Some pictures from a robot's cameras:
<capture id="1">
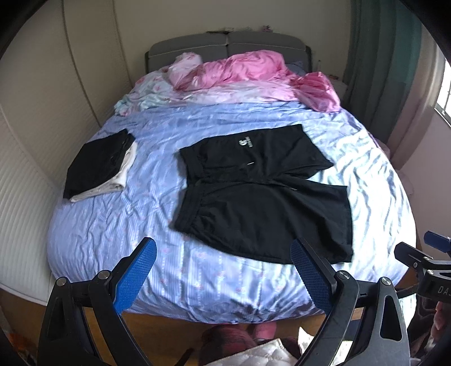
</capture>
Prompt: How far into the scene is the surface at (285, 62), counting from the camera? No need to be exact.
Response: About 1361 millimeters.

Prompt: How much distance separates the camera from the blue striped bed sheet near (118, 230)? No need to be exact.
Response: About 468 millimeters.

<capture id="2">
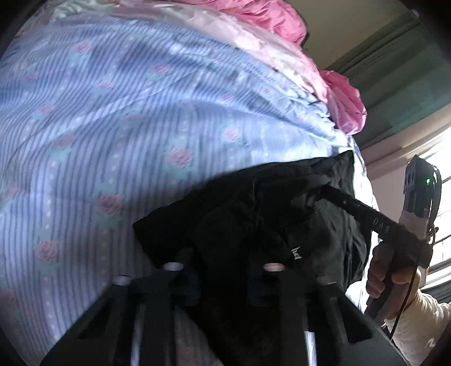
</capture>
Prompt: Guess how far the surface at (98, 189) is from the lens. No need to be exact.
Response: About 102 millimeters.

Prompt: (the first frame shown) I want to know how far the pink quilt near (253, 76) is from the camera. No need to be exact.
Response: About 881 millimeters.

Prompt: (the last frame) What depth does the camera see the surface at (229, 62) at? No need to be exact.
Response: About 202 millimeters.

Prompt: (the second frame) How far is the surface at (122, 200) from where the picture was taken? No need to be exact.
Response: About 112 millimeters.

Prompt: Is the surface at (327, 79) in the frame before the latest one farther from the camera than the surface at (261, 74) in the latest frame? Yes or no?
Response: Yes.

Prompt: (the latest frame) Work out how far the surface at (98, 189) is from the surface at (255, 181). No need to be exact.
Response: About 124 millimeters.

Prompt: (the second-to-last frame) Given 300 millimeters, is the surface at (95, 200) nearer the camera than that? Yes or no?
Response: No.

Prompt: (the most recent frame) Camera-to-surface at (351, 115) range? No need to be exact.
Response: About 513 millimeters.

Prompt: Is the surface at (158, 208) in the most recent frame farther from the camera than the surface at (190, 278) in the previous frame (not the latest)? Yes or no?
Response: No.

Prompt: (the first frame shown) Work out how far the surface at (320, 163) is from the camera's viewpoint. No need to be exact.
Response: About 556 millimeters.

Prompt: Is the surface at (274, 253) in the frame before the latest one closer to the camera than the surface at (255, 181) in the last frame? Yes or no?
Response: No.

